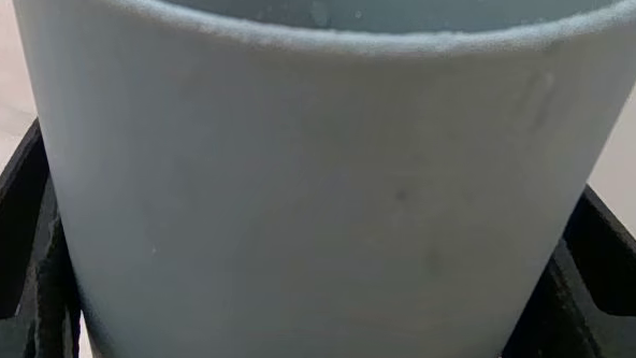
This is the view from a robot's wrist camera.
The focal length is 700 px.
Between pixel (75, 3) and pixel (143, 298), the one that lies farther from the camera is pixel (143, 298).
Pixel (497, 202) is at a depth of 72 mm.
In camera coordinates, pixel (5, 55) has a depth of 470 mm.
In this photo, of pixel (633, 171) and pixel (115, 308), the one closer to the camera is pixel (115, 308).
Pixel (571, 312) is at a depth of 96 mm.
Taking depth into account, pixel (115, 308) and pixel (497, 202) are 49 mm apart.
